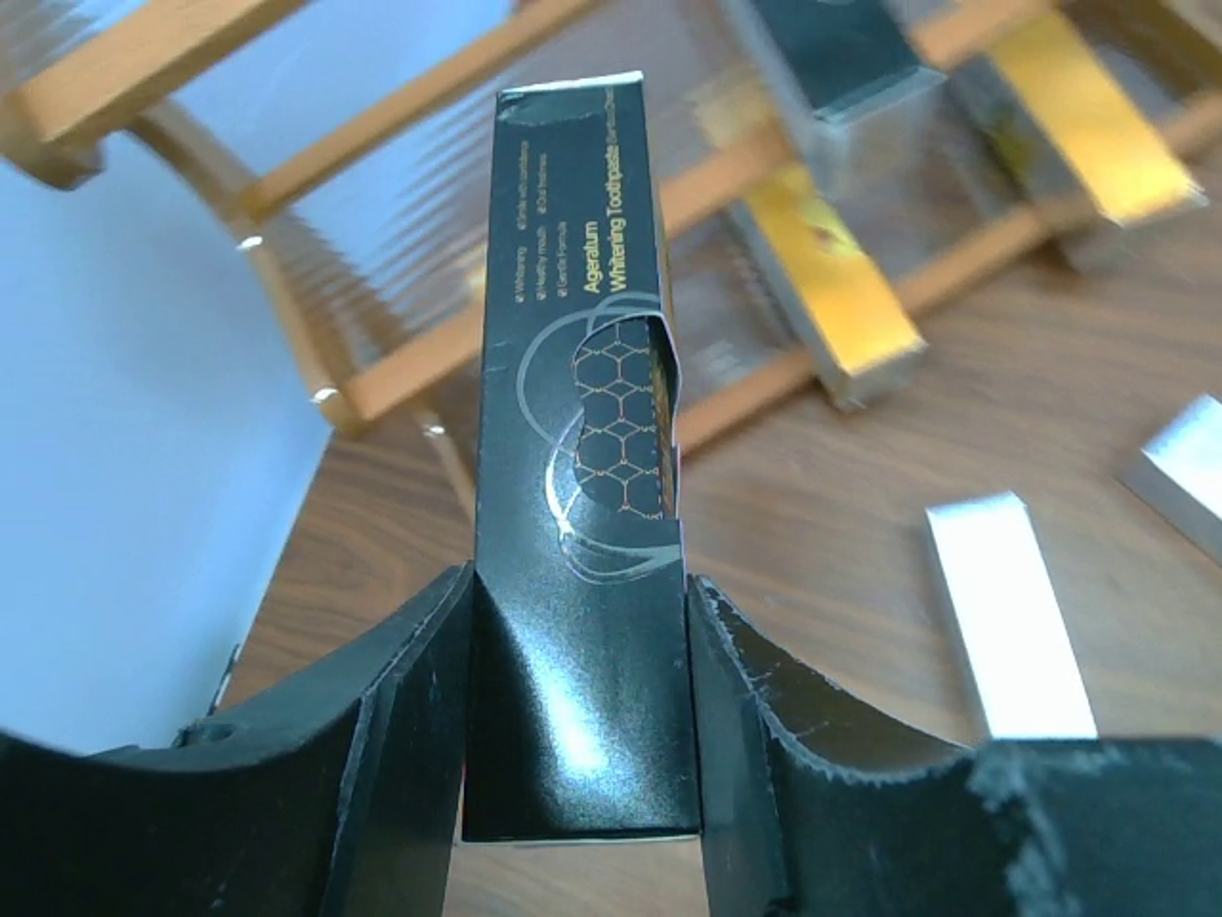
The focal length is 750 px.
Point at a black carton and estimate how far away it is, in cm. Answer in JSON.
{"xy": [579, 734], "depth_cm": 12.3}
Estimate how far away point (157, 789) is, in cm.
4.3
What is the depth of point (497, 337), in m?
0.16
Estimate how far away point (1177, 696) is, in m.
0.36
